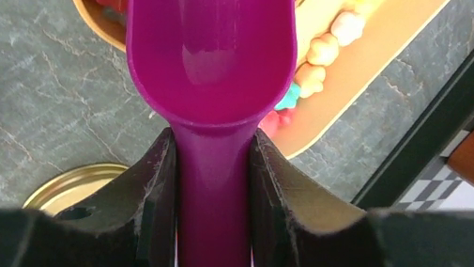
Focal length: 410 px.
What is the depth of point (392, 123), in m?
0.416
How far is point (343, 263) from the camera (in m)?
0.043
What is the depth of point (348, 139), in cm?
38.9
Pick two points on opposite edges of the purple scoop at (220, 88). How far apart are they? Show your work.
Actual span ≈ 4.8 cm
Edge pixels: (141, 93), (287, 85)
Span in pixels = √((287 - 141)² + (93 - 85)²) = 146 px
